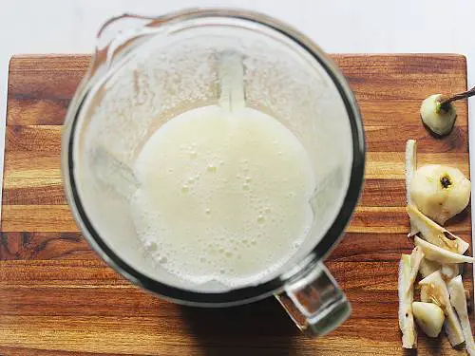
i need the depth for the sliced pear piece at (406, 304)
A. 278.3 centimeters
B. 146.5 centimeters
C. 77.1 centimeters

C. 77.1 centimeters

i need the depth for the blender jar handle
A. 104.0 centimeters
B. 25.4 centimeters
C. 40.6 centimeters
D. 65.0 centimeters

D. 65.0 centimeters

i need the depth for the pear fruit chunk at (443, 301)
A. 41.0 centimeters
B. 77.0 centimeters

B. 77.0 centimeters

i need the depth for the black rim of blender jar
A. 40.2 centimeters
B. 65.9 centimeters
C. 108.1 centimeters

B. 65.9 centimeters

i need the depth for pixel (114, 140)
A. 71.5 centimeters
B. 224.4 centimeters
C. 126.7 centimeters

A. 71.5 centimeters

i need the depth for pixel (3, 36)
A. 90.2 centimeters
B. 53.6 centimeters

A. 90.2 centimeters

